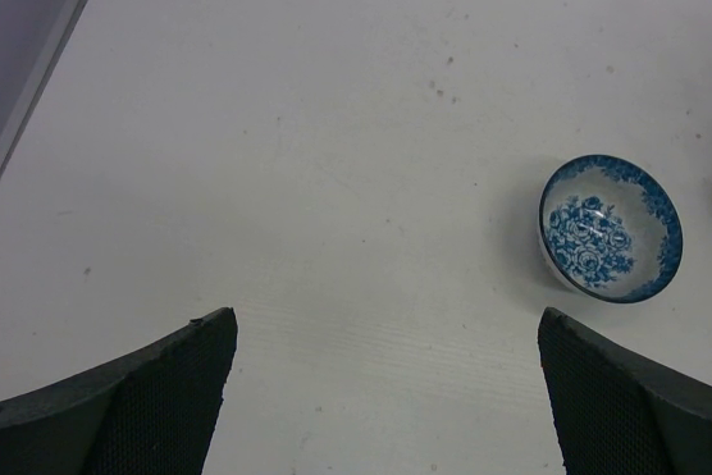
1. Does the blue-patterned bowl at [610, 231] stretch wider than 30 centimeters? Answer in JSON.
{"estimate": false}
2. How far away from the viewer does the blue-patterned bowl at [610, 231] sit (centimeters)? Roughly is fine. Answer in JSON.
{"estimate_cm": 42}
